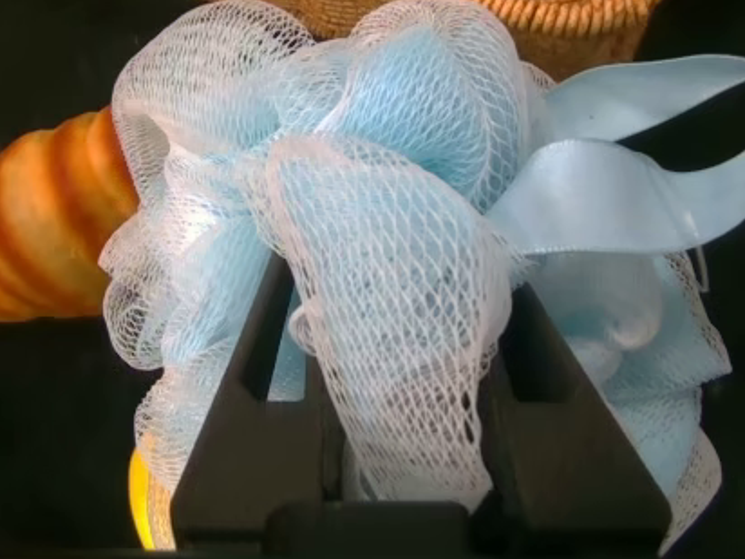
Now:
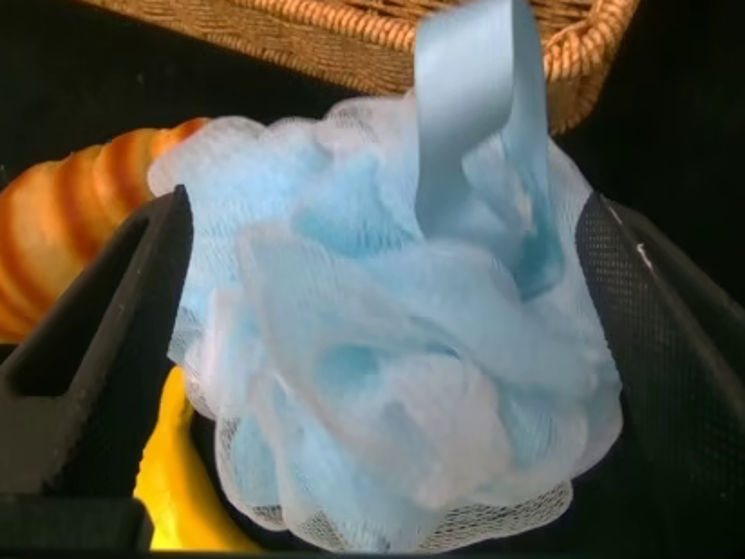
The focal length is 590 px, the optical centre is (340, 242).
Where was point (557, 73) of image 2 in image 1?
[598, 25]
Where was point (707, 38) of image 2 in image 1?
out of view
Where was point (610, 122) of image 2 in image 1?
hidden
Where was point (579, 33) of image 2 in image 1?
out of view
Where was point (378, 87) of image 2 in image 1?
hidden
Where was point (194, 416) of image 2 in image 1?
hidden
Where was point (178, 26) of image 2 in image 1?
out of view
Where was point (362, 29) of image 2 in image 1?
out of view
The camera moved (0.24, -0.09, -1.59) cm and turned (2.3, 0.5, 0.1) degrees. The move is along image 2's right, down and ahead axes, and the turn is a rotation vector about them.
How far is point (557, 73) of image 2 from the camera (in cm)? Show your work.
Same point in image 1: (598, 25)
Lens distortion: small
Without the rotation = (598, 25) rotated by (-2.3, -0.5, -0.1) degrees = (588, 52)
Parallax in x = 588 - 557 = 31 px
Pixels from centre = 588 - 340 = 248 px
Depth = (focal length · move right - pixels from centre · move ahead) / parallax = (590 · 0.24 - 248 · (-1.59)) / 31 = (141.6 - (-394.32)) / 31 = 535.92 / 31 = 17.3 cm
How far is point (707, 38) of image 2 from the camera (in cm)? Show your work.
Same point in image 1: out of view, so can't triangulate
Depth by eye ≈ 21.9 cm
